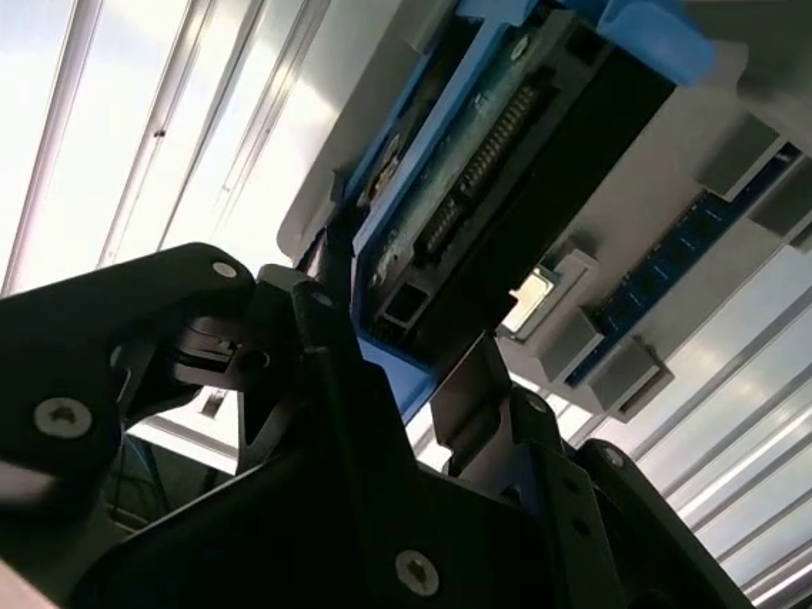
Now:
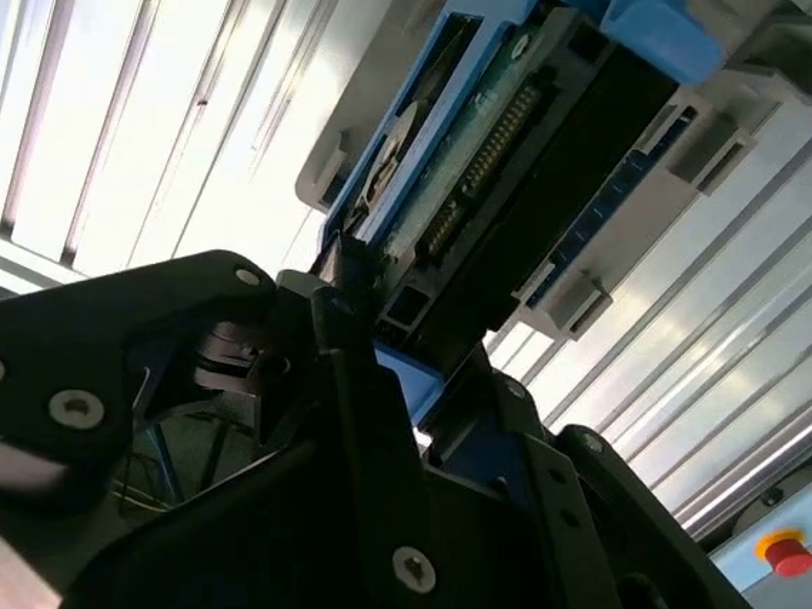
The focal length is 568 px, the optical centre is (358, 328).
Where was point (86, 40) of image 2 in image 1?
[8, 55]
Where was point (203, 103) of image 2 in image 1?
[161, 134]
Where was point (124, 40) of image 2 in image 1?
[57, 55]
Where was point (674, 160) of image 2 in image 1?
[760, 207]
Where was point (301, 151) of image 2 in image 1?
[286, 193]
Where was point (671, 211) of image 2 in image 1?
[749, 266]
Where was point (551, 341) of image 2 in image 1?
[590, 415]
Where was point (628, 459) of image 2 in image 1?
hidden
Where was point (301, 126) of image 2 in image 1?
[285, 161]
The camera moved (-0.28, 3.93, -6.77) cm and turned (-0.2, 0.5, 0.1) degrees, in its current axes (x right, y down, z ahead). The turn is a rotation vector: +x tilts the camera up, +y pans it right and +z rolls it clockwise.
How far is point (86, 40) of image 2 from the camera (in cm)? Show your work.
In image 1: (8, 55)
Lens distortion: small
With the camera's turn undone = (8, 55) rotated by (0.2, -0.5, -0.1) degrees = (0, 52)
Shift in x = 0 - 86 = -86 px
Pixels from centre = 0 - 358 = -358 px
Depth = (focal length * move right - pixels from centre * move ahead) / shift = (568 * (-0.28) - (-358) * (-6.77)) / (-86) = (-159.04 - 2423.66) / (-86) = -2582.7 / (-86) = 30.0 cm
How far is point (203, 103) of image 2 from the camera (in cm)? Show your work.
In image 1: (161, 134)
Lens distortion: small
With the camera's turn undone = (161, 134) rotated by (0.2, -0.5, -0.1) degrees = (155, 132)
Shift in x = 155 - 203 = -48 px
Pixels from centre = 155 - 358 = -203 px
Depth = (focal length * move right - pixels from centre * move ahead) / shift = (568 * (-0.28) - (-203) * (-6.77)) / (-48) = (-159.04 - 1374.31) / (-48) = -1533.35 / (-48) = 31.9 cm
